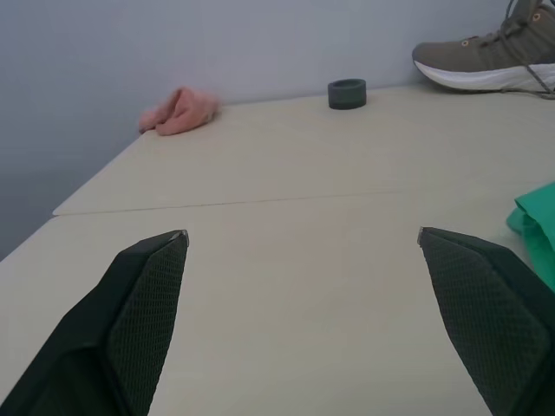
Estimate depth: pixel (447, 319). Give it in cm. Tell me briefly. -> From the lens, pixel (447, 319) is about 8.8cm away.
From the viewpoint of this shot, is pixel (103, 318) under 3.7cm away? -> No.
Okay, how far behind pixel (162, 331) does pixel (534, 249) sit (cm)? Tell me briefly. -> The additional distance from the camera to pixel (534, 249), beyond pixel (162, 331), is 12.8cm.
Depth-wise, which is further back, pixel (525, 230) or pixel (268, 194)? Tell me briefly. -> As for pixel (525, 230) and pixel (268, 194), the farther away is pixel (268, 194).
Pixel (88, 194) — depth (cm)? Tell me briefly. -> Pixel (88, 194) is at a depth of 45.2cm.
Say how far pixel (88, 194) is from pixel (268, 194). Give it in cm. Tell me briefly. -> Pixel (268, 194) lies at a distance from pixel (88, 194) of about 25.6cm.
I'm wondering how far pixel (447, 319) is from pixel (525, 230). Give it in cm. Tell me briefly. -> The estimated distance from pixel (447, 319) to pixel (525, 230) is 16.8cm.
